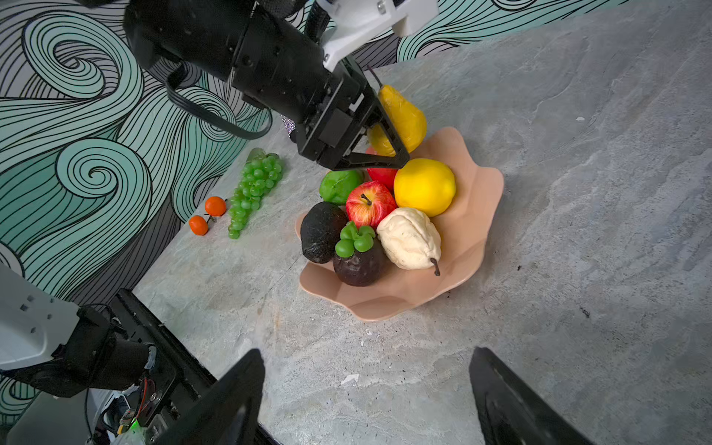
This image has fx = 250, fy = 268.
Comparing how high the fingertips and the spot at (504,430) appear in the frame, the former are higher.
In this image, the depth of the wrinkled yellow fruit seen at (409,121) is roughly 235 millimeters.
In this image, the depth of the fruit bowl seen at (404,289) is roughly 268 millimeters.
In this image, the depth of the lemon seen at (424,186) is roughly 280 millimeters.
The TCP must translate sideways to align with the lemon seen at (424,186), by 68 millimeters to the right.
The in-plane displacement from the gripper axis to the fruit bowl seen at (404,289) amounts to 44 millimeters to the right and 96 millimeters down.
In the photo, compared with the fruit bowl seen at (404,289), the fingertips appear lower.
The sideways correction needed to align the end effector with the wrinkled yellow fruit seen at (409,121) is 43 millimeters to the right.
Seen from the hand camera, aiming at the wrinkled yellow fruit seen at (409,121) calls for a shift up.
